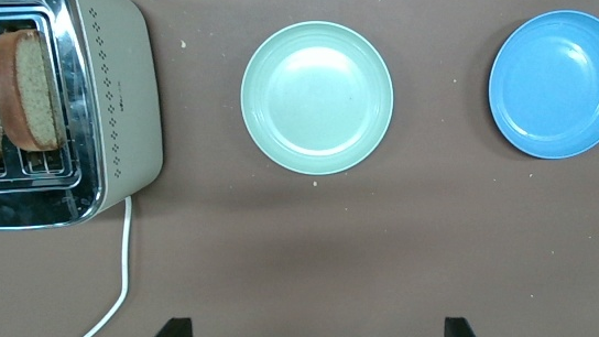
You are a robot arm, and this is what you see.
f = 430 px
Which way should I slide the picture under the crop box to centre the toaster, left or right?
right
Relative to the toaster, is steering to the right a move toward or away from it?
away from
